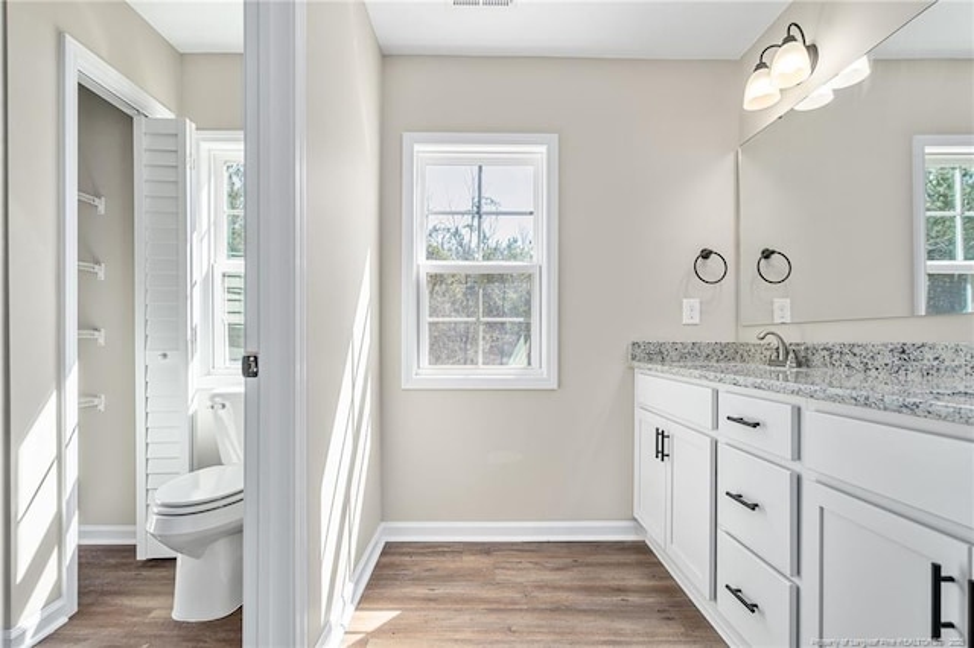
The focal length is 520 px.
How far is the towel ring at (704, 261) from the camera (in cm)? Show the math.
Opposite edges: (710, 248), (710, 285)
Real size ≈ 18.6 cm
Apparent size = 285 - 248 = 37 px
Depth = focal length * real size / apparent size = 520 * 18.6 / 37 = 261.4 cm
